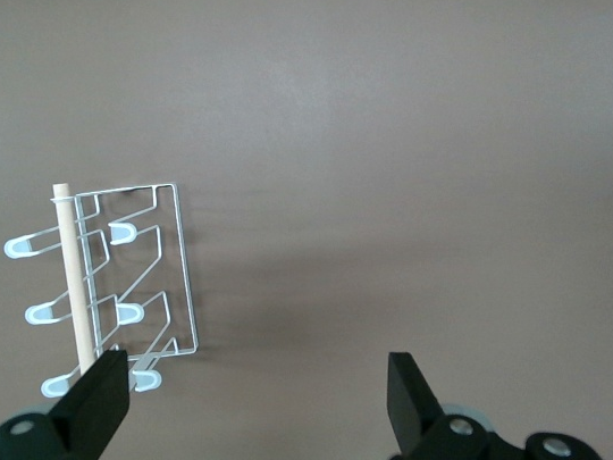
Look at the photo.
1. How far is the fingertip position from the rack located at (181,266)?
The rack located at (181,266) is 435mm away.
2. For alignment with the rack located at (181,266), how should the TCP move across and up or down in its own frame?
Move the gripper 132mm to the left and 71mm down.
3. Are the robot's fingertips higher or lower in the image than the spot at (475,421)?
In the image, the robot's fingertips appear higher than the spot at (475,421).
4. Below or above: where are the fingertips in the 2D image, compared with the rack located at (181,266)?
The fingertips appear below the rack located at (181,266) in the 2D image.
